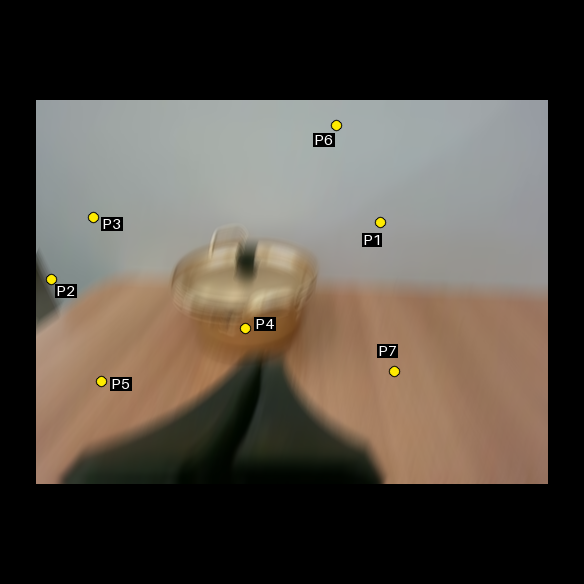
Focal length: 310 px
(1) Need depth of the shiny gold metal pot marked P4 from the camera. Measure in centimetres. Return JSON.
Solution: {"result_cm": 32.3}
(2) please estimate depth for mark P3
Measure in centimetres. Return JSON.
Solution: {"result_cm": 47.6}
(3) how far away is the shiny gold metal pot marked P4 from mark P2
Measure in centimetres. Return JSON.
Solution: {"result_cm": 43.8}
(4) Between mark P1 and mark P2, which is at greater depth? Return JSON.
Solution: {"result": "mark P2"}
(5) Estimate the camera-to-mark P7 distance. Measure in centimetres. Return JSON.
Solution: {"result_cm": 33.0}
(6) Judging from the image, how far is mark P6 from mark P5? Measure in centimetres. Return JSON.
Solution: {"result_cm": 40.0}
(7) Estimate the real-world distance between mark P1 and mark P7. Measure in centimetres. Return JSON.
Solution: {"result_cm": 22.3}
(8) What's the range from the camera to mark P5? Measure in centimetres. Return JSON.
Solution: {"result_cm": 31.4}
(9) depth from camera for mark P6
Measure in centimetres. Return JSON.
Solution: {"result_cm": 39.3}
